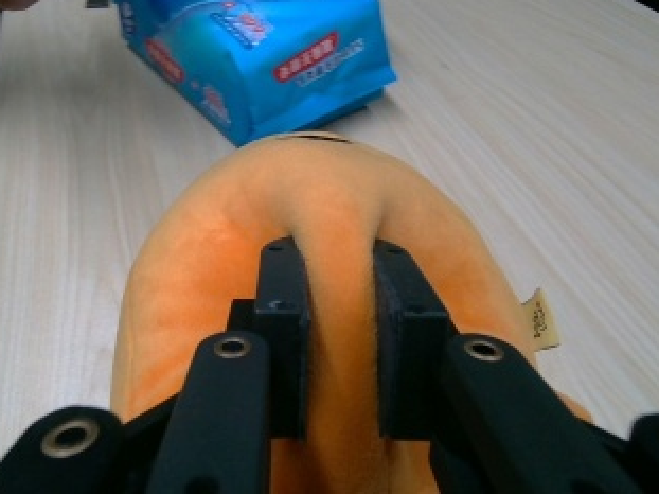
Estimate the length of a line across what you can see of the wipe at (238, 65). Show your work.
Real span ≈ 17.1 cm
Edge pixels: (151, 65), (388, 65)
Span in the image = 388 - 151 = 237 px
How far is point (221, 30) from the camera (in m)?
0.257
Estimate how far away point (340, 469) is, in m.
0.079
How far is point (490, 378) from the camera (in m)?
0.061
